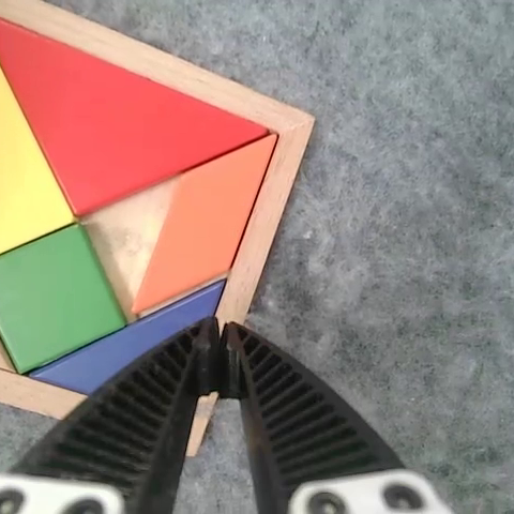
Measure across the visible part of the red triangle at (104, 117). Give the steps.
Actual size ≈ 4.6 cm
Endpoints: (69, 204), (125, 69)
Size in the image = √((125 − 69)² + (204 − 69)²) = 146 px
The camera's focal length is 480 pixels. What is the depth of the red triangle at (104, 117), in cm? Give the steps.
Depth = focal length × actual size ÷ size in the image = 480 × 4.6 ÷ 146 = 15.1 cm
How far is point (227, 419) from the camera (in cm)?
16.8
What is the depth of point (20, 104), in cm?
14.9
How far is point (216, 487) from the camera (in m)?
0.168
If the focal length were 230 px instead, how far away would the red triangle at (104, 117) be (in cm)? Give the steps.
Depth = focal length × actual size ÷ size in the image = 230 × 4.6 ÷ 146 = 7.2 cm
